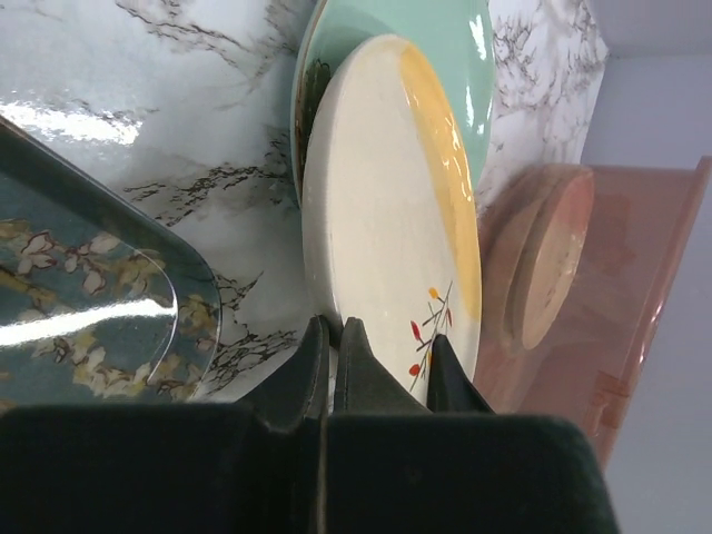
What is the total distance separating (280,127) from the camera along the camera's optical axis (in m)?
0.203

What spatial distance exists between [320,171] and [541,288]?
37.7 cm

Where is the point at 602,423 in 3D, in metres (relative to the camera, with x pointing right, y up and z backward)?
(0.196, -0.122, -0.347)

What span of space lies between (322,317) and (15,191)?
0.325 feet

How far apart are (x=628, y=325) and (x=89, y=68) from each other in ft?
1.122

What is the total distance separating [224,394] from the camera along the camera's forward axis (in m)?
0.223

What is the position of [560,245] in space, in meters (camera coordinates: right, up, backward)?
(0.222, 0.030, -0.479)

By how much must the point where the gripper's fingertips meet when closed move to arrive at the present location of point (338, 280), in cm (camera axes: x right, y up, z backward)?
(-0.1, 1.6, -0.1)

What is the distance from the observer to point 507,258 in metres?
0.414

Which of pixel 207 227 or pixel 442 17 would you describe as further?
pixel 442 17

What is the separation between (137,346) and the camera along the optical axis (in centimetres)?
17.3

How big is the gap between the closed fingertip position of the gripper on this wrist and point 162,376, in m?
0.089

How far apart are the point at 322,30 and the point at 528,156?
1.152ft

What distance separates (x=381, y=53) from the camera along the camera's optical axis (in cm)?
19.7

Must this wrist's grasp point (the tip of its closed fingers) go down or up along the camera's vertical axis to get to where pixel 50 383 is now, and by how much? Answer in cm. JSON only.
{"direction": "down", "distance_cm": 2.0}

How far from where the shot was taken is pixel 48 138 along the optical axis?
13.4cm

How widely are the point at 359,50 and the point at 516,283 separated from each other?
301 mm

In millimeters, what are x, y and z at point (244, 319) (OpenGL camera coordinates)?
(-58, -24, -220)

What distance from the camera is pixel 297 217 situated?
0.228 m

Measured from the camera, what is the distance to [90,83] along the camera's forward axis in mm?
139

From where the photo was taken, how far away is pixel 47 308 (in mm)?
143

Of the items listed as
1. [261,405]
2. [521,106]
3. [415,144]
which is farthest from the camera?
[521,106]

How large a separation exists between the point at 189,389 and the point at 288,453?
153 millimetres

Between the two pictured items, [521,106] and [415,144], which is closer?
[415,144]

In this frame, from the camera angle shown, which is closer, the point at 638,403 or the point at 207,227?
the point at 207,227

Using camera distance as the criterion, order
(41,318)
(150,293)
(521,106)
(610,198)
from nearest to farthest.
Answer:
(41,318), (150,293), (521,106), (610,198)

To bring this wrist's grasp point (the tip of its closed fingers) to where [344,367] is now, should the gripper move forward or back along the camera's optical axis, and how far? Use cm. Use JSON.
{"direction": "back", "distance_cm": 5.1}
